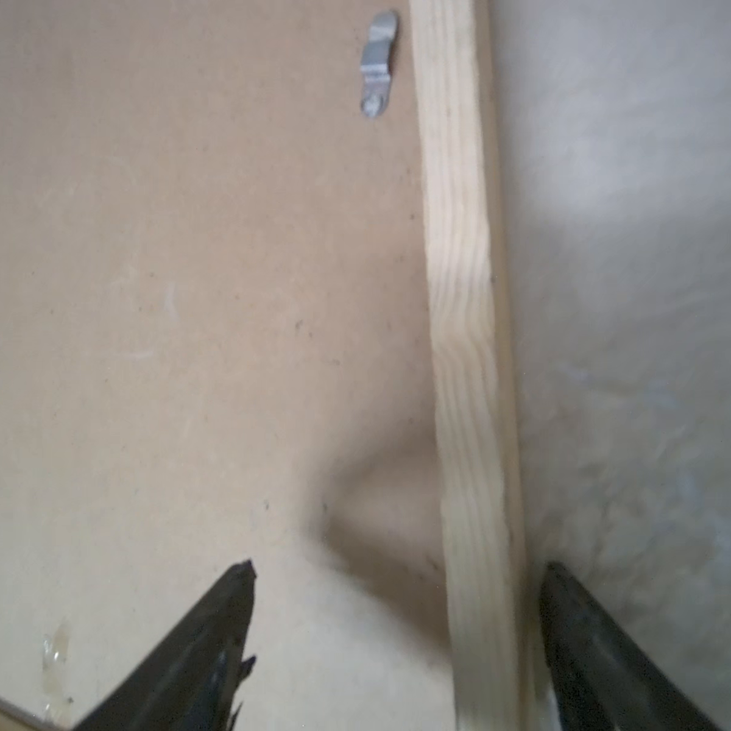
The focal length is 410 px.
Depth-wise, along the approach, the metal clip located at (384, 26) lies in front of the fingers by 7.0 cm.
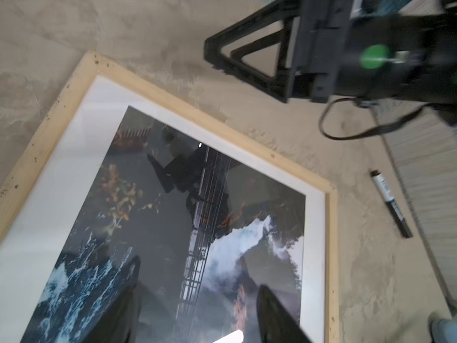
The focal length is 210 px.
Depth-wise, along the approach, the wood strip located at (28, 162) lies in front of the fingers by 14.8 cm.
